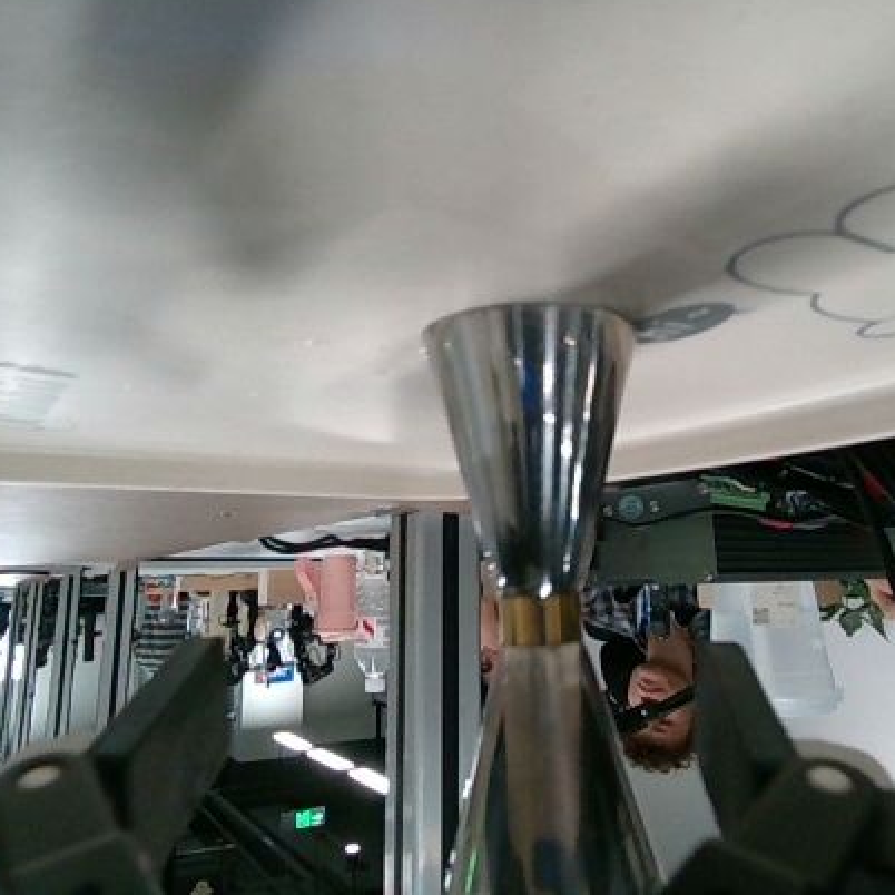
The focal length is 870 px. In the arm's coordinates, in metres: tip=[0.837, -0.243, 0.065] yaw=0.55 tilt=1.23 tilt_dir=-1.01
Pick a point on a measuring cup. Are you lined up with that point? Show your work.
Measuring cup: pixel (533, 564)
Spot straight below the gripper: (453, 360)
Gap right in the picture: about 0.014 m
Gap up in the picture: about 0.022 m, after correcting for the viewing angle (in raw pixels, the point is below the landing spot)
Picture right, in the arm's axes = (cos(yaw), sin(yaw)) = (cos(0.55), sin(0.55)) = (0.853, 0.523)
Picture up, in the arm's axes = (-sin(yaw), cos(yaw)) = (-0.523, 0.853)
Move = gap right * picture right + gap up * picture up = 0.014 * (0.853, 0.523) + 0.022 * (-0.523, 0.853) = (0.000, 0.026) m
Target = tip + move = (0.837, -0.243) + (0.000, 0.026) = (0.837, -0.217) m
Distance to move = sqrt(0.000^2 + 0.026^2) = 0.026 m
Lined up (within 0.02 m)? 0.026 >= 0.02, so no
